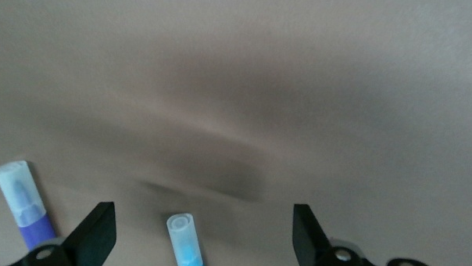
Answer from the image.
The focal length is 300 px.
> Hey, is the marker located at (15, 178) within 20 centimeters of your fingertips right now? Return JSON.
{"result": true}
